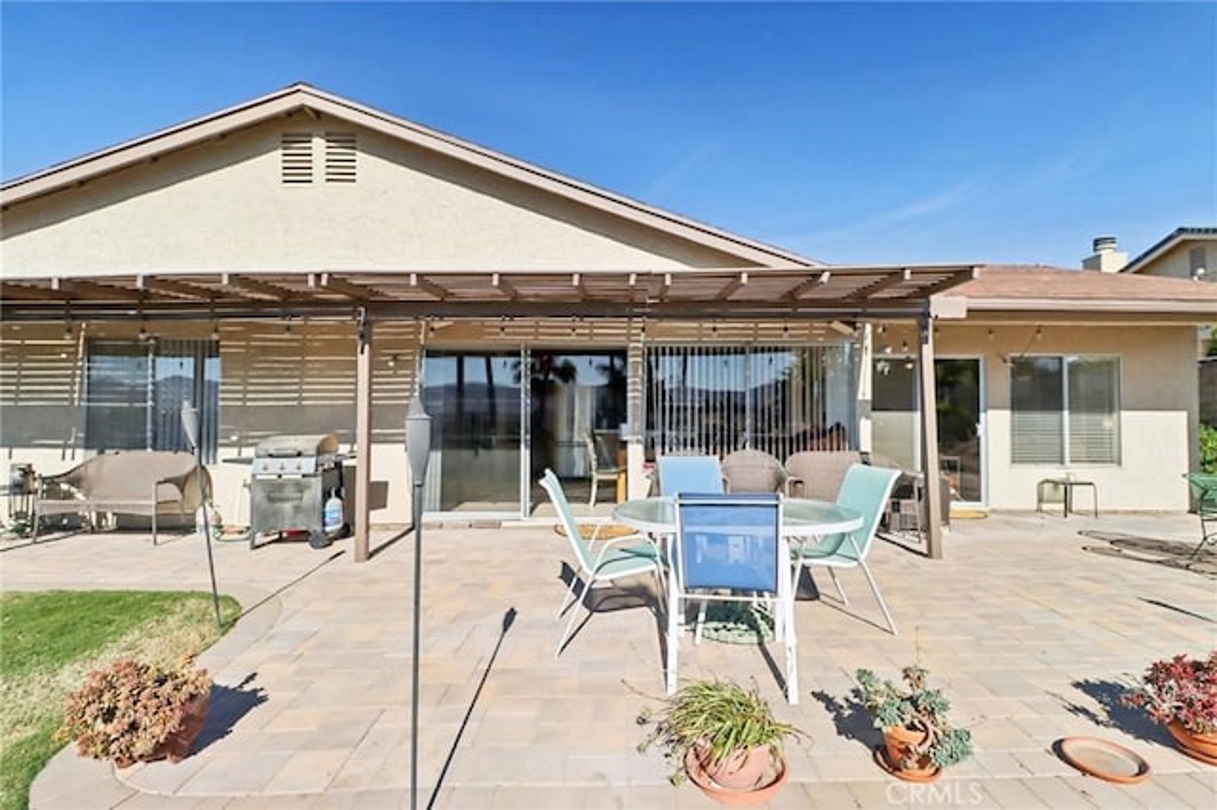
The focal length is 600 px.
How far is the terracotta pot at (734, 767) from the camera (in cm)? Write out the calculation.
Edge pixels: (695, 762), (776, 759)
Actual size ~ 33.4 cm
Size in pixels = sqrt((776 - 695)**2 + (762 - 759)**2) = 81 px
Depth = focal length * actual size / size in pixels = 600 * 33.4 / 81 = 247.4 cm
